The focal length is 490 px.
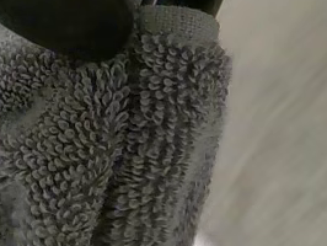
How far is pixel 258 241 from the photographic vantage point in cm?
70.4

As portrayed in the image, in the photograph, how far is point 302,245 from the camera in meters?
0.669

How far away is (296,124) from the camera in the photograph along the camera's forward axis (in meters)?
0.683

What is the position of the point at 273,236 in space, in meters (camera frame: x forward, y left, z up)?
(0.693, -0.156, -0.161)

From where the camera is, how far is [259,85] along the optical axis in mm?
718

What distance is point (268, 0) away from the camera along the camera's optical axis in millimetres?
718

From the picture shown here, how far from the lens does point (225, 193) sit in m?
0.738

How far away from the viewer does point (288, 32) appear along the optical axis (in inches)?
27.49

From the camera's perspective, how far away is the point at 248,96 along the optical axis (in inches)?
28.61

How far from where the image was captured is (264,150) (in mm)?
708
